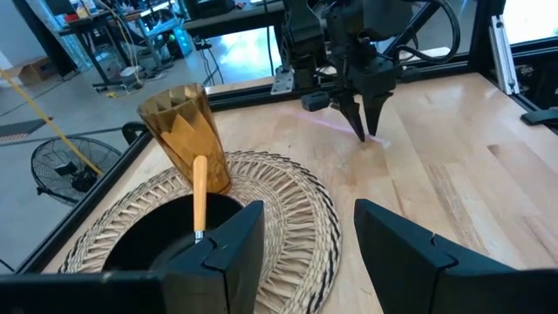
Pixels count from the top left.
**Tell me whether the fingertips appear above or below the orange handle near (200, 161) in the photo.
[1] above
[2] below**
[2] below

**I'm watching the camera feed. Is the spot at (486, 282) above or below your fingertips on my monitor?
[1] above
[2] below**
[2] below

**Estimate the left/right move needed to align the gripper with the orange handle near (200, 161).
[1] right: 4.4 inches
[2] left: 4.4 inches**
[2] left: 4.4 inches

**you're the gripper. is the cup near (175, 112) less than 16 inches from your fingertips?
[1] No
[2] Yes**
[2] Yes

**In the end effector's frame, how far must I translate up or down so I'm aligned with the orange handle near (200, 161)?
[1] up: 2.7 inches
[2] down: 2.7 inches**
[2] down: 2.7 inches

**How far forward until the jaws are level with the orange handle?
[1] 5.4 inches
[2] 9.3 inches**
[2] 9.3 inches

